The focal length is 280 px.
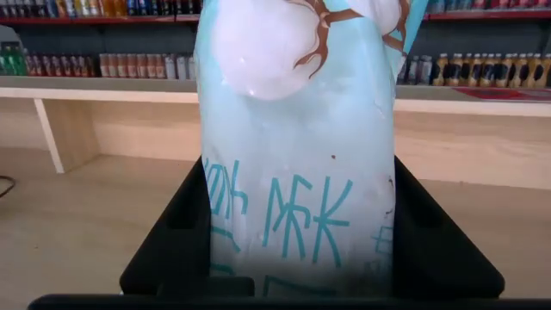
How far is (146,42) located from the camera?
80.54 inches

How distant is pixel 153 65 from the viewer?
1.915 metres

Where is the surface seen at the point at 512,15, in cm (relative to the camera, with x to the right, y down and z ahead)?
(114.2, -69.5, 136.1)

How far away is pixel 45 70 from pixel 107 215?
2.215 metres

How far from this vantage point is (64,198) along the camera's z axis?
17.45 inches

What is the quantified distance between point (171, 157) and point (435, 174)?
1.664ft

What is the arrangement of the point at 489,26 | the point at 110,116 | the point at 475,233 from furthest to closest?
1. the point at 489,26
2. the point at 110,116
3. the point at 475,233

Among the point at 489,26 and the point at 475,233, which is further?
the point at 489,26

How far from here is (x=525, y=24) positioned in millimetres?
1562

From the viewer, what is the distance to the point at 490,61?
4.840 feet

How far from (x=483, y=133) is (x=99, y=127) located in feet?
2.355

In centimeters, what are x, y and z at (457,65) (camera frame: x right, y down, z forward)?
(98.1, -50.0, 151.9)

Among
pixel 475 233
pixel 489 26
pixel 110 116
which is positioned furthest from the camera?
pixel 489 26

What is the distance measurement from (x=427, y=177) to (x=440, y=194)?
0.047 m

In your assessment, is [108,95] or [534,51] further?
[534,51]

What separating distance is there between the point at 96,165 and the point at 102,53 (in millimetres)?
1999

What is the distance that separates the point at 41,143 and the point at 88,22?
1888 mm

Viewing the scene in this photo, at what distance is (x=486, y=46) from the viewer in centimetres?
163.5

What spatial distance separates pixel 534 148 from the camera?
450mm

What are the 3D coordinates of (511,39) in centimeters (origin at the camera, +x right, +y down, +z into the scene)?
(133.8, -67.9, 159.9)

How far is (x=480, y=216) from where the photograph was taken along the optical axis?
1.377ft

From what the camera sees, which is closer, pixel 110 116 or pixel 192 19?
pixel 110 116

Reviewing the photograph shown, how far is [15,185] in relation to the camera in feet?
1.572
